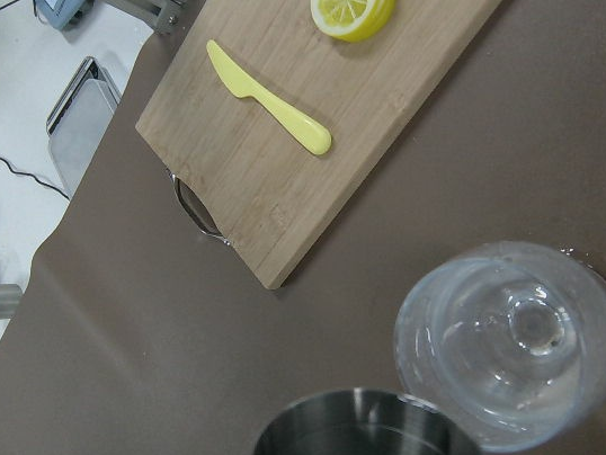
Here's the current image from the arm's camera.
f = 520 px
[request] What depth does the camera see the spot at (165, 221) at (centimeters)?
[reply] 54.0 centimeters
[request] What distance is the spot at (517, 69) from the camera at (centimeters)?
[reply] 35.5 centimeters
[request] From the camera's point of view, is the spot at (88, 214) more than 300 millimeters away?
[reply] Yes
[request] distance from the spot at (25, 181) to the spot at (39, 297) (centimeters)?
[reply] 31.3 centimeters
